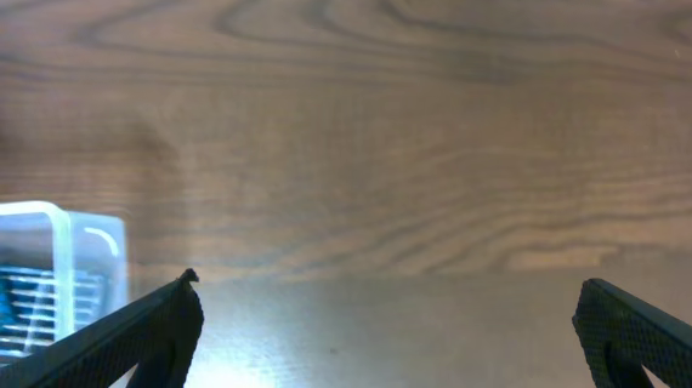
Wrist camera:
The container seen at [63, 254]: still ahead of the fingertips after they advance 10 in in the direction they face? (Y/N) -> N
Would you say the container is left or right of the gripper? -> To reach the container, the hand has to go left.
